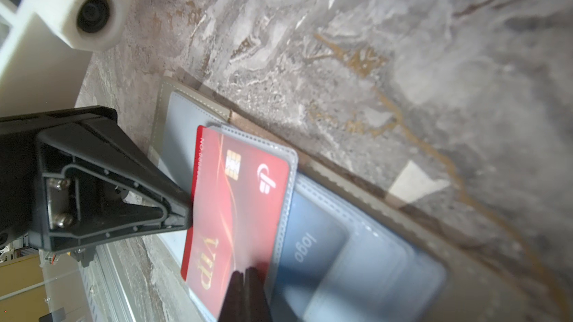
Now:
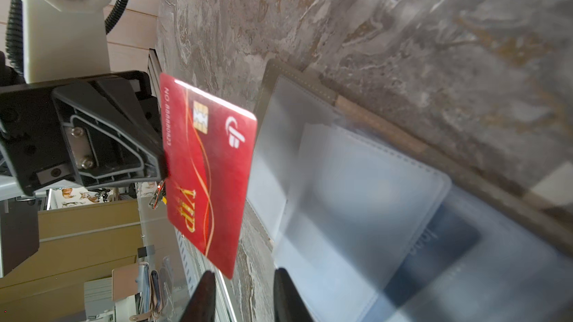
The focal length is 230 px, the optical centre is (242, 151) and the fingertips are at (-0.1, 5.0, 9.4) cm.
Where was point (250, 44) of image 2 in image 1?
[147, 62]
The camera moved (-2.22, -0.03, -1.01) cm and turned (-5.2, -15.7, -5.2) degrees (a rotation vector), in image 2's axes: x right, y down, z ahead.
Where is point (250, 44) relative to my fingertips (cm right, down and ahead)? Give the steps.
Match in image 1: (147, 62)
Lens distortion: small
Without the rotation = (147, 62) rotated by (5.2, 15.7, 5.2) degrees = (221, 39)
Shift in x = 221 − 250 = -29 px
Pixels from centre = 221 − 242 = -21 px
Depth = (focal length × move right − pixels from centre × move ahead) ÷ shift = (230 × (-2.22) − (-21) × (-1.01)) ÷ (-29) = (-510.6 − 21.21) ÷ (-29) = -531.81 ÷ (-29) = 18.3 cm
Right of the camera ≈ 0.6 cm
Down from the camera ≈ -8.0 cm
From the fingertips = (right, down, depth) − fingertips = (0.6, -8.0, 18.3) − (-0.1, 5.0, 9.4) = (0.7, -13.0, 8.9) cm
Would closing now pinch that exact spot? no
